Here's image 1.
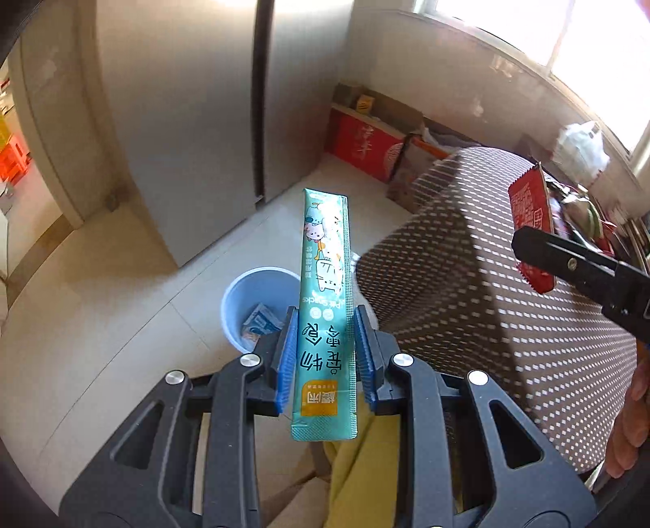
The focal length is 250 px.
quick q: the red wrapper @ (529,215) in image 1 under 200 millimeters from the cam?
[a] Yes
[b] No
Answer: a
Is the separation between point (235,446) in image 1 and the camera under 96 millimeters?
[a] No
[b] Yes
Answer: b
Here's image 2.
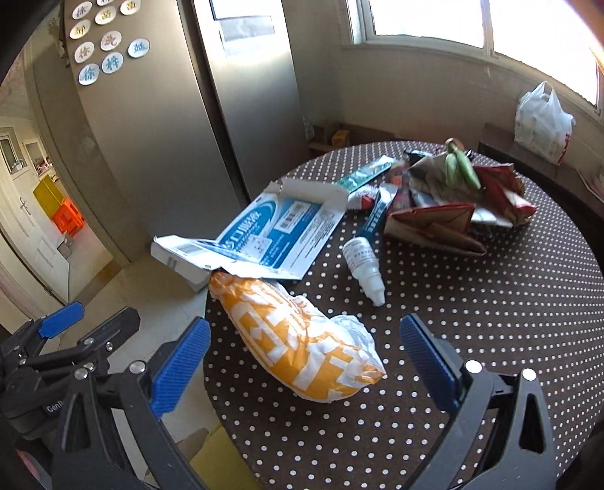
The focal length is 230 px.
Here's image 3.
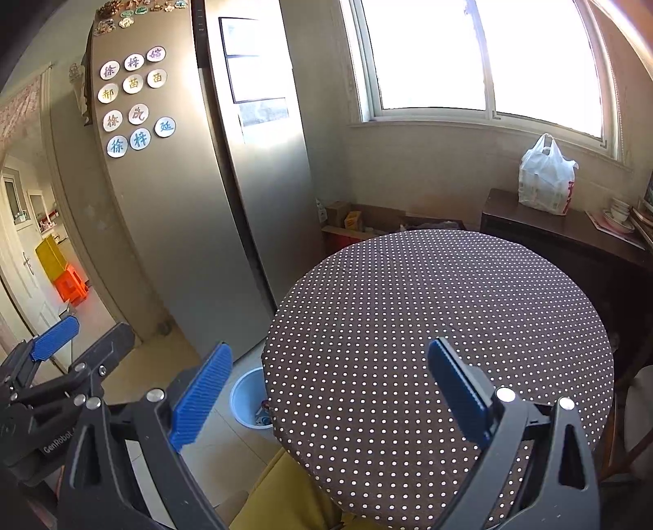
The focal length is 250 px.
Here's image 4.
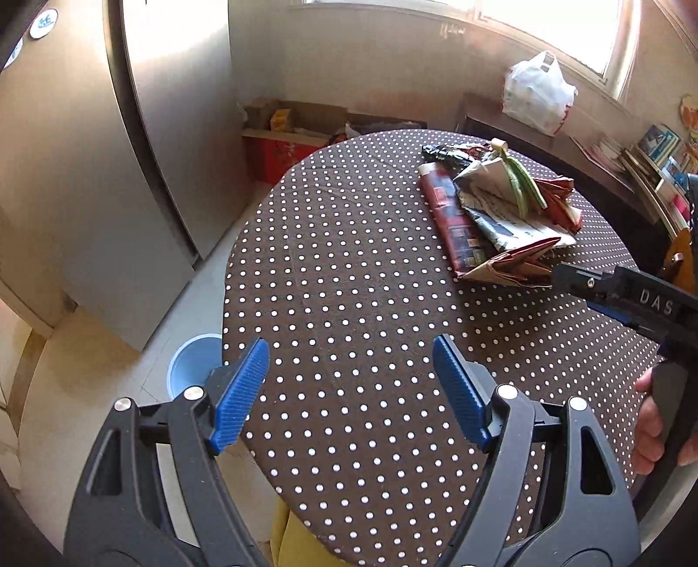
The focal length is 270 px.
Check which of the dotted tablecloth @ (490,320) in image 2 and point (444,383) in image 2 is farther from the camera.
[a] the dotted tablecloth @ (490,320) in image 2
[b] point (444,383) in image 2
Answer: a
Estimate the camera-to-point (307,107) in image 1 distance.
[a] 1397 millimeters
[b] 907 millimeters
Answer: b
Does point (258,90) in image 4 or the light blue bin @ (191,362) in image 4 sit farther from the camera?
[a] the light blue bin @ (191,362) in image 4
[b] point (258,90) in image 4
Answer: b
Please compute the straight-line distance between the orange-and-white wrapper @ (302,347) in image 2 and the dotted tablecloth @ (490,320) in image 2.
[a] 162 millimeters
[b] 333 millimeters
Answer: a
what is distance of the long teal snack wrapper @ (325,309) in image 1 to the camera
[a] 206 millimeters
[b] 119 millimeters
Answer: b
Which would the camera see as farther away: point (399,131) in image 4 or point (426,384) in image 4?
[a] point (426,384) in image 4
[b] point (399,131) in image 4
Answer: b
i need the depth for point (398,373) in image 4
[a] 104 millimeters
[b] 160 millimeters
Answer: b
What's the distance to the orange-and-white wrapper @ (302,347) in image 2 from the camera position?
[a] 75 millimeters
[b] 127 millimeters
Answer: b
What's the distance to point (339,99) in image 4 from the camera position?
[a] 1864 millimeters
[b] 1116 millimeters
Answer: b
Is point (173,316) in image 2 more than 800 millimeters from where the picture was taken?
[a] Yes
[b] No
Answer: a
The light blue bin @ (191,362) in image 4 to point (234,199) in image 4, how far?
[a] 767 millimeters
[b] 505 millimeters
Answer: a
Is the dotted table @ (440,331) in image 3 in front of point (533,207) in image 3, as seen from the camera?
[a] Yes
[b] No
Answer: a
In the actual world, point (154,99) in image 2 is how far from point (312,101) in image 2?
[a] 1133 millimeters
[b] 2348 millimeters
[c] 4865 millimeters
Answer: a
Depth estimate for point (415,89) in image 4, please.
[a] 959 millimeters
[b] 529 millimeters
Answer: a
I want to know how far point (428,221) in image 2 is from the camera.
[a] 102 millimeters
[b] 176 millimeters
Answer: b
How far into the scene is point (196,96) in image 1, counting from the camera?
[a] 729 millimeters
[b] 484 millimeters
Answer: b
